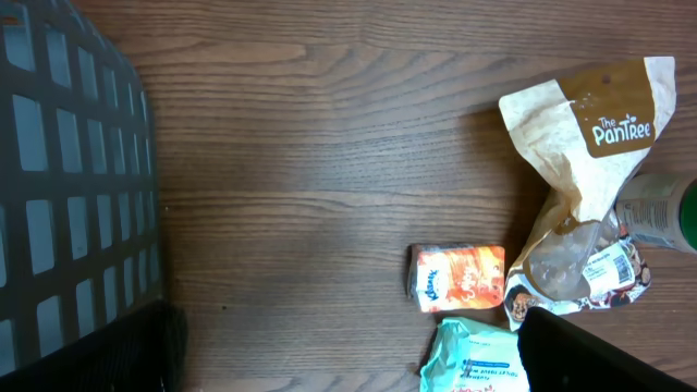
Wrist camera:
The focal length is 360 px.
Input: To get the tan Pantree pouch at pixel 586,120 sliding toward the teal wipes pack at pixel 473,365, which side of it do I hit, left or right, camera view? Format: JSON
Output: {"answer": "right"}
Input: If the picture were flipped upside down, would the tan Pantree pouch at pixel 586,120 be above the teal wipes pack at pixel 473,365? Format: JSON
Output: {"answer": "no"}
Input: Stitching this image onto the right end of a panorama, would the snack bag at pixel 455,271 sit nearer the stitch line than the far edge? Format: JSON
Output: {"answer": "no"}
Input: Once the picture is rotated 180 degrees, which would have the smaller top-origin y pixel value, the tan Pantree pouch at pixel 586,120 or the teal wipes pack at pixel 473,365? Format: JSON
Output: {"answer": "the teal wipes pack"}
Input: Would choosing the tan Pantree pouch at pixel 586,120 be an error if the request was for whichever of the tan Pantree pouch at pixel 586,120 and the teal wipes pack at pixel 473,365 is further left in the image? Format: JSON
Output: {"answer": "yes"}
